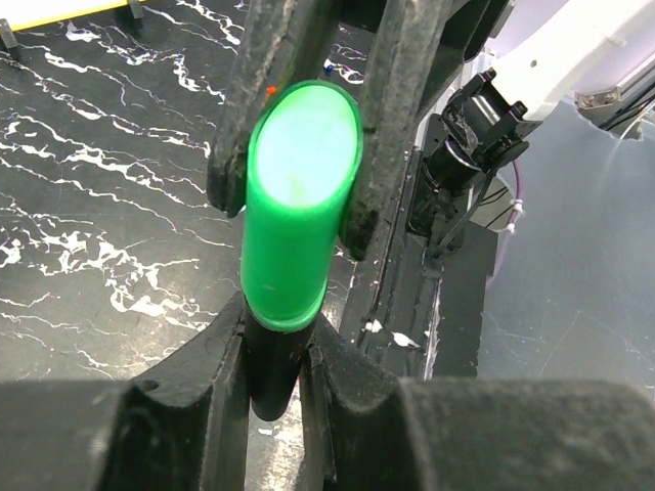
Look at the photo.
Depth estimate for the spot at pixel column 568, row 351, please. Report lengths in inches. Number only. 20.6
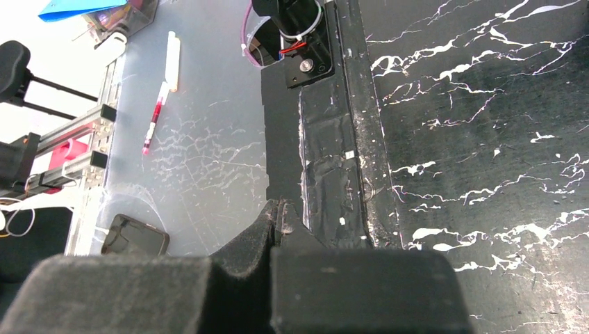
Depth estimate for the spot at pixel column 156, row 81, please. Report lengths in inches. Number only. 23.4
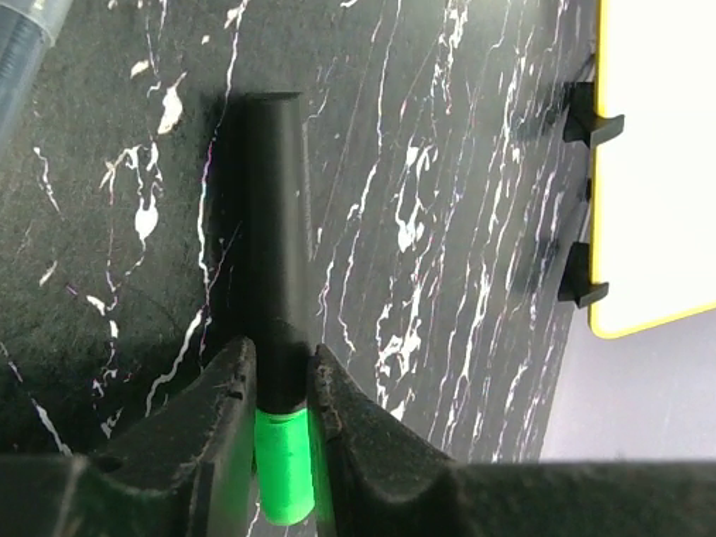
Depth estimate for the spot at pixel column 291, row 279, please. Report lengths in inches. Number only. 5.6
